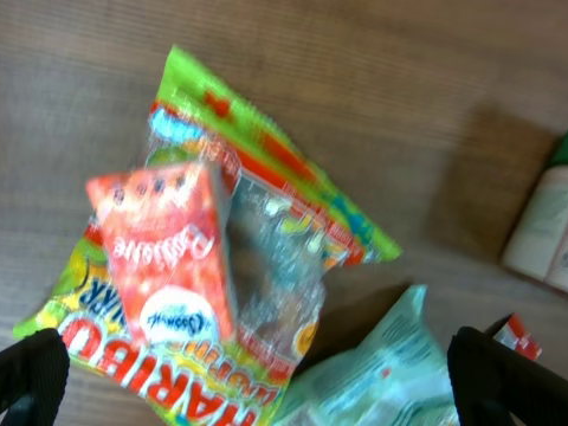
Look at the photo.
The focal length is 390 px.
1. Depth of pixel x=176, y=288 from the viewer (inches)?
6.0 in.
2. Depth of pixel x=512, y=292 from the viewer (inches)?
9.6 in.
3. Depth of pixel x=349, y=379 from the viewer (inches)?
8.0 in.
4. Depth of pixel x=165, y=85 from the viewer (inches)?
6.8 in.
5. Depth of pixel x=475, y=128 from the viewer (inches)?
8.7 in.
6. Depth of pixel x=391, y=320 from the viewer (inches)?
8.5 in.
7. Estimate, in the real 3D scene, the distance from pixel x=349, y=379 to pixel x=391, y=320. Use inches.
1.6 in.
